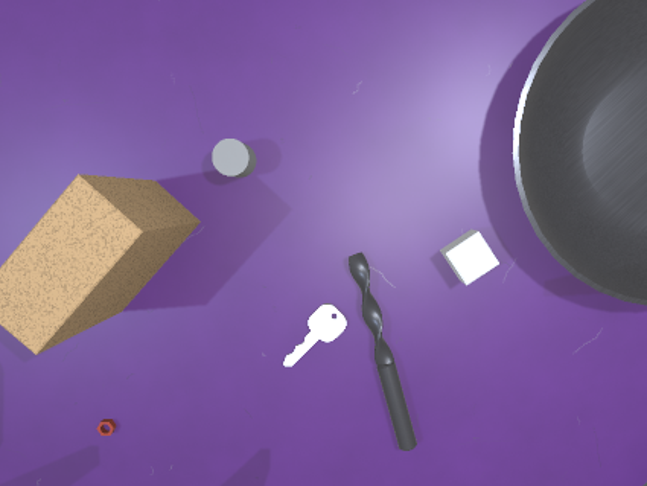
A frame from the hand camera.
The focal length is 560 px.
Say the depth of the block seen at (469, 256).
It's roughly 0.319 m from the lens.
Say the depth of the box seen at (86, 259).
It's roughly 0.251 m from the lens.
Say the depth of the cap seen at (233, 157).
It's roughly 0.317 m from the lens.
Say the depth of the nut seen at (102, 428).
It's roughly 0.359 m from the lens.
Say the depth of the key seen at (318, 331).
It's roughly 0.346 m from the lens.
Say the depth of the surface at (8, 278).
It's roughly 0.254 m from the lens.
